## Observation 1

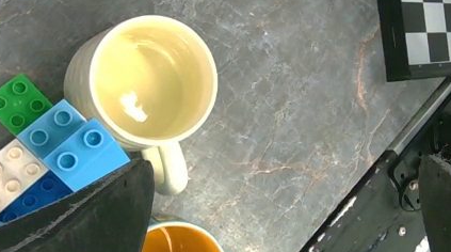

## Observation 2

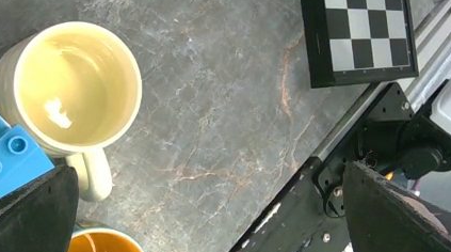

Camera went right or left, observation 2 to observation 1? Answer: left
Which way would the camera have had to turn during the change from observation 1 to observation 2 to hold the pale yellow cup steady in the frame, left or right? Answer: left
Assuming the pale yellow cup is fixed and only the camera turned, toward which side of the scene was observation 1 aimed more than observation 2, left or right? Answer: left
